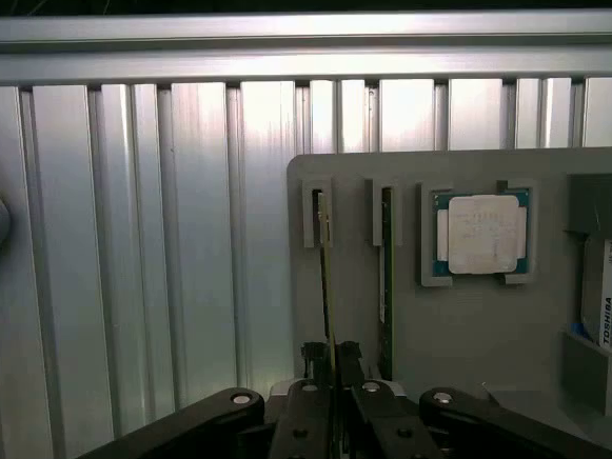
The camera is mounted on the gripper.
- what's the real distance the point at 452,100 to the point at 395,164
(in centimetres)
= 5.0
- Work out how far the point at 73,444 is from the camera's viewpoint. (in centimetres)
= 25.7
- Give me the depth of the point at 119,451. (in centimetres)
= 8.0
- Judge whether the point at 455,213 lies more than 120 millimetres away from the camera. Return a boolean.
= true
